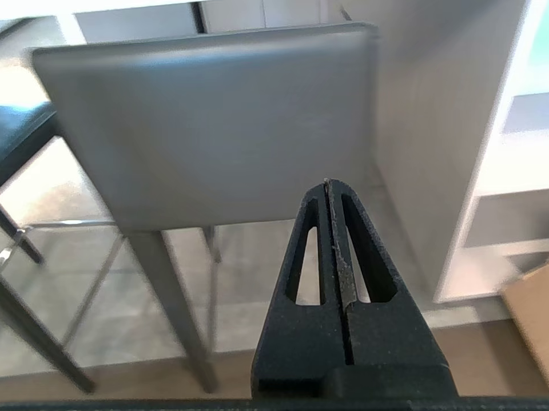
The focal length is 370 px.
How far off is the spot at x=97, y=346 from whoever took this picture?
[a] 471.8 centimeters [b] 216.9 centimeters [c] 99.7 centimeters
[c]
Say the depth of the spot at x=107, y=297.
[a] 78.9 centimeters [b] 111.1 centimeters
[b]
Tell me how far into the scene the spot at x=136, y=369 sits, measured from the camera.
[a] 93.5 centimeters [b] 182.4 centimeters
[a]
